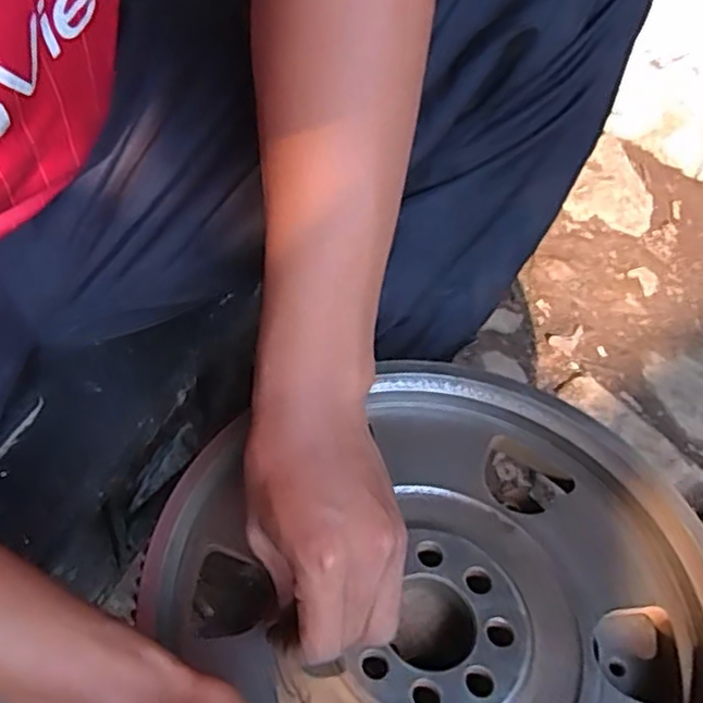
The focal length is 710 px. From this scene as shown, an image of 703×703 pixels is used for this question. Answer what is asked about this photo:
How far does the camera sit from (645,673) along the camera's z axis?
1.370 ft

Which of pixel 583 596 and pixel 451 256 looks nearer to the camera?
pixel 583 596

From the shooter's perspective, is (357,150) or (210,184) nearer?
(357,150)

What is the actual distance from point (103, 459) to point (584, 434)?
11.53 inches

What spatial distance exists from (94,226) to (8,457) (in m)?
0.163

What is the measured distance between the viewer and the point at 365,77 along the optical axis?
302 millimetres

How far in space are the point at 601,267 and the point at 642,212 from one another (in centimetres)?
10.8

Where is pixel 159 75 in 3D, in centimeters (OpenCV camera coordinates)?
(-11.4, -16.0, 40.9)

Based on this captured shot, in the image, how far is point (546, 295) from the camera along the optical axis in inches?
35.74

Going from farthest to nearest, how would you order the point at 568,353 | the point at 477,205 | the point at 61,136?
1. the point at 568,353
2. the point at 477,205
3. the point at 61,136

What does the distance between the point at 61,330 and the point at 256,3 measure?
193 mm

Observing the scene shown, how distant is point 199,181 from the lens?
1.322 ft

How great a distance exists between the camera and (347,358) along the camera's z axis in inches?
13.70

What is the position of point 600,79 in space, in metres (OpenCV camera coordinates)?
(0.157, -0.176, 0.511)

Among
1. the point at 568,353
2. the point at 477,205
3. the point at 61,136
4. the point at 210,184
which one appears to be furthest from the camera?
the point at 568,353

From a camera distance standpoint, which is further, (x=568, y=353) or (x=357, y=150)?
(x=568, y=353)

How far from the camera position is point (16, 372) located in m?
0.360

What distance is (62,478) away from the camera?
0.418 meters

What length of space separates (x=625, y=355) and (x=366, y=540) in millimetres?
643

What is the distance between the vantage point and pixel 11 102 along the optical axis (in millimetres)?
233

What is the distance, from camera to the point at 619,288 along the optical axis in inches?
36.55

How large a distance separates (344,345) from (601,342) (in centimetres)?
61.1

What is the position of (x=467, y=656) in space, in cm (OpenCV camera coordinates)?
(5.9, 16.4, 38.1)
